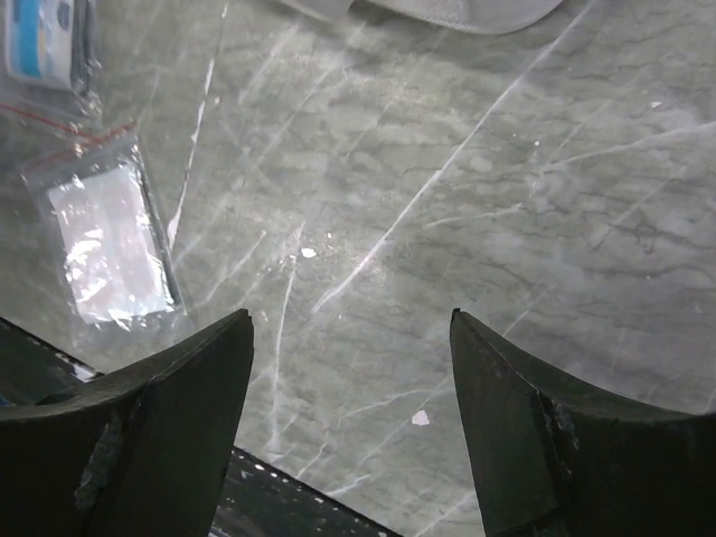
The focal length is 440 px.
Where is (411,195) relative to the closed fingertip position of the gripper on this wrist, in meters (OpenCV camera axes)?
(0.027, -0.053, 0.067)

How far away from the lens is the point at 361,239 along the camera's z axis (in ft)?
0.74

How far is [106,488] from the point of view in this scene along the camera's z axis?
0.220ft

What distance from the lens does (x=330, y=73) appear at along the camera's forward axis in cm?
21.8

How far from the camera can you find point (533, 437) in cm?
7.4

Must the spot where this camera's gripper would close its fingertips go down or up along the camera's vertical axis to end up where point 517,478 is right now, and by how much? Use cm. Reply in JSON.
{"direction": "down", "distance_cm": 2.2}

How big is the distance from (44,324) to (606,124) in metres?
0.36

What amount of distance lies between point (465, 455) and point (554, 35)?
8.07 inches

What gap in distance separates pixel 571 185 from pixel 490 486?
14.2 centimetres

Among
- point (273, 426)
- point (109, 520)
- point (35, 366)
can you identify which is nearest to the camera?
point (109, 520)

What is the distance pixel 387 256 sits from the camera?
224 millimetres

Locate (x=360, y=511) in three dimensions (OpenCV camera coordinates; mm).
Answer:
(-3, 142, 253)

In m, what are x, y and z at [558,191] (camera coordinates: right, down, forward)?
(0.086, -0.033, 0.197)

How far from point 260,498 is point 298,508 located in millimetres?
26

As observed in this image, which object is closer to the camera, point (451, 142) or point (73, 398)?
point (73, 398)

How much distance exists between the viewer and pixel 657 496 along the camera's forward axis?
0.157 feet

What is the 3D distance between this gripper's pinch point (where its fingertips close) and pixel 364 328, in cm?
8.6

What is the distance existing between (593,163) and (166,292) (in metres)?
0.24

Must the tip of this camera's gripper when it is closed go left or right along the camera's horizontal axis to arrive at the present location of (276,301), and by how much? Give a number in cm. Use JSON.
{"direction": "left", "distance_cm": 4.5}

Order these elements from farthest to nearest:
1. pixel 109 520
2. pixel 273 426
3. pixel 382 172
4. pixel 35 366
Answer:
pixel 35 366 > pixel 273 426 > pixel 382 172 > pixel 109 520

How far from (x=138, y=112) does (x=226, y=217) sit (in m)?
0.08

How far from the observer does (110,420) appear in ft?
0.22

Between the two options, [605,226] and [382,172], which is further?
[382,172]

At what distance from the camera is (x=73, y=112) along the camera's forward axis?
266mm

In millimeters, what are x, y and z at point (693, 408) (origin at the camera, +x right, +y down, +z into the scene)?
(146, 64, 195)

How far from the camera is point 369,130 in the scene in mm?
217
